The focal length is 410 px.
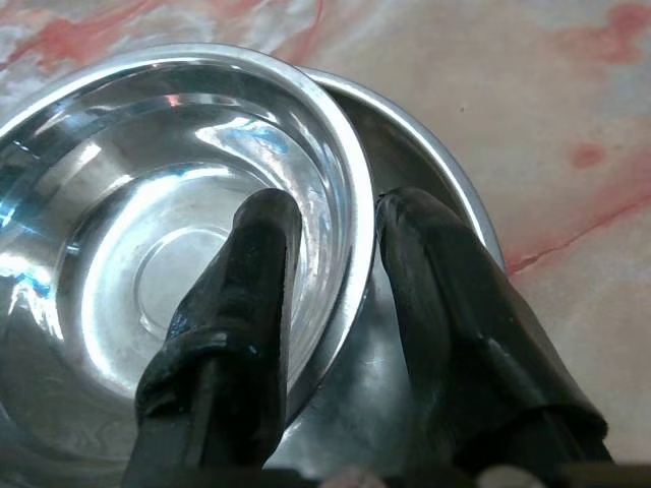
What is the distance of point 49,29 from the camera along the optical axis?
0.27 m

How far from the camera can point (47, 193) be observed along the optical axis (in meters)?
0.15

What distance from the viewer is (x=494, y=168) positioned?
6.29 inches

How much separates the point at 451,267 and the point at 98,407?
0.12 metres

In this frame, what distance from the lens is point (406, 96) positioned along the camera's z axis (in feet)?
0.61

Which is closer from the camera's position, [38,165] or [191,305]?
[191,305]

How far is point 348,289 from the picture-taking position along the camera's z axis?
9.1 centimetres

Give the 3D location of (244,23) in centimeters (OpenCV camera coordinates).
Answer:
(-4.5, -12.2, 23.5)

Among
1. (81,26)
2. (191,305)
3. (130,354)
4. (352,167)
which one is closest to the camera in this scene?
(191,305)

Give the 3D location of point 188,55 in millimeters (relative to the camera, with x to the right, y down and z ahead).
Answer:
(-45, -62, 139)

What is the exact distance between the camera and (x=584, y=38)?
0.607 ft

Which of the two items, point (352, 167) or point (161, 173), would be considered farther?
point (161, 173)

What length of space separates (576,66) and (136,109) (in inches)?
7.11

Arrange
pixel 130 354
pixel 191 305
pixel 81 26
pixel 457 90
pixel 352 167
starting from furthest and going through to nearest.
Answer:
pixel 81 26 > pixel 457 90 > pixel 130 354 > pixel 352 167 > pixel 191 305

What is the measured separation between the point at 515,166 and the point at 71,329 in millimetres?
172

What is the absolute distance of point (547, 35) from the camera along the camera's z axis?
18.9 cm

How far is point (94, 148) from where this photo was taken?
15.4 cm

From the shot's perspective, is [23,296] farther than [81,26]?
No

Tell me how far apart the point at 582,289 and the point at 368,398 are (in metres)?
0.08

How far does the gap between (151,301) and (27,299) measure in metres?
0.04

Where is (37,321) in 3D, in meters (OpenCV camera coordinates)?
(-0.098, 0.028, 0.142)

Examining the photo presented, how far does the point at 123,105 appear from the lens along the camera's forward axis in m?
0.15

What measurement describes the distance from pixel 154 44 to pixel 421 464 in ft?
0.83
